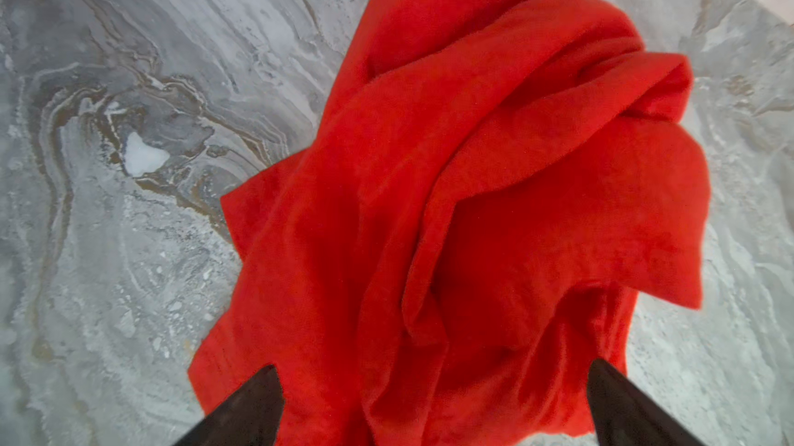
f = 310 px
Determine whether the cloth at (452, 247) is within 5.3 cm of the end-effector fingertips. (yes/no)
Yes.
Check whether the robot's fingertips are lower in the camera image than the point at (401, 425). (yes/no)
No.
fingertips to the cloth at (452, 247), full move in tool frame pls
Right 0.8 cm, up 2.7 cm, forward 2.8 cm.
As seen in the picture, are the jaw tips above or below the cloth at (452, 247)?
Below.
